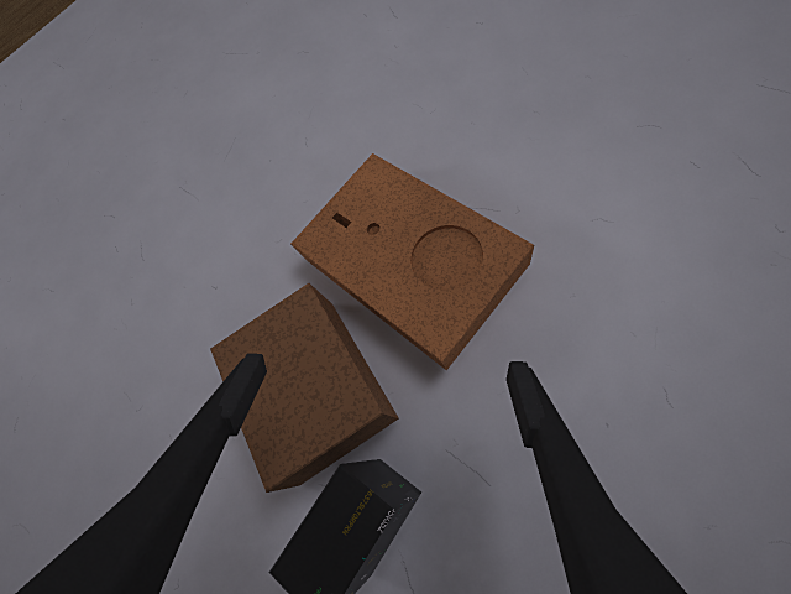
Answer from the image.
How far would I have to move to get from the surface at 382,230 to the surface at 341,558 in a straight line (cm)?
16 centimeters
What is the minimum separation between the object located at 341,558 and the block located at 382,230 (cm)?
6 centimeters
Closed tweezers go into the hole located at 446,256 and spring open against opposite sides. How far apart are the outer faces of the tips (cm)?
4 centimeters
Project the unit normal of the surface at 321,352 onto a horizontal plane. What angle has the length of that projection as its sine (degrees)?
0 deg
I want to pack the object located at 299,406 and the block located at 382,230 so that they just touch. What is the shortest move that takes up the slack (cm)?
1 centimeter
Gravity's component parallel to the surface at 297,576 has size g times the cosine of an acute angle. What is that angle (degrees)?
90 deg
